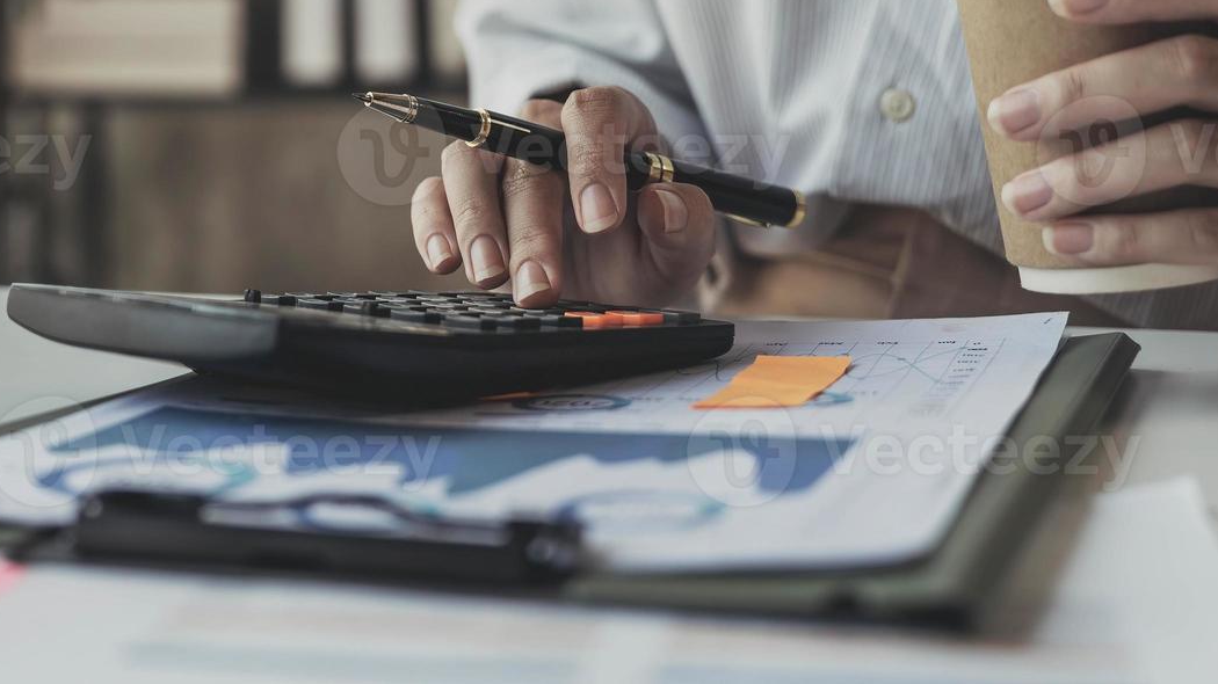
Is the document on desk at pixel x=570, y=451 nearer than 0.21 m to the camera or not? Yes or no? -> no
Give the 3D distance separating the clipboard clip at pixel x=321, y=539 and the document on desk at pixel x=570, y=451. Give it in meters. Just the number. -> 0.089
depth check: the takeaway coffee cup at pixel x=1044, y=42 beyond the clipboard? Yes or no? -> yes
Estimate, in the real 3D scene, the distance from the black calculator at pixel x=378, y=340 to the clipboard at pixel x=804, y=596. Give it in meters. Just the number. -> 0.150
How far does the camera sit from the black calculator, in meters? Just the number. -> 0.482
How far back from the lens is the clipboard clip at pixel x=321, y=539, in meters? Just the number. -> 0.379
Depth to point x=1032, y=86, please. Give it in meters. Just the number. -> 0.568
